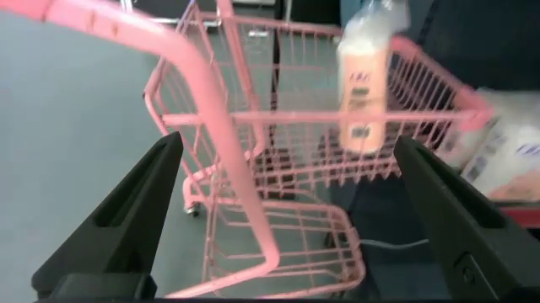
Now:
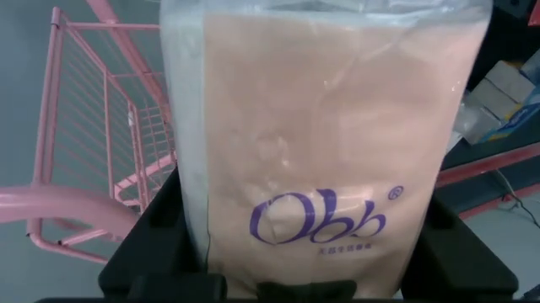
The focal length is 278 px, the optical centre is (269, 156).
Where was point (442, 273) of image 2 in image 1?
out of view
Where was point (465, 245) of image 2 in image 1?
on the gripper
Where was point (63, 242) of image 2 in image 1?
[163, 117]
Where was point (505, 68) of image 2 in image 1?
out of view
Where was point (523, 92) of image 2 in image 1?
out of view
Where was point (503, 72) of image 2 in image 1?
out of view
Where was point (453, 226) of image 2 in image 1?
on the gripper
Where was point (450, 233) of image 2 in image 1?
on the gripper
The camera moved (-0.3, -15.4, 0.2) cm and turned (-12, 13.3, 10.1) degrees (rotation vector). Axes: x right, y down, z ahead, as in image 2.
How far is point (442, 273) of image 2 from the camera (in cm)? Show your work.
Same point in image 1: out of view, so can't triangulate
Depth ~ 7.3 cm
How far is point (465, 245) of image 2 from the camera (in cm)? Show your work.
Same point in image 1: it moves with the camera, so can't triangulate
Depth ~ 7.9 cm
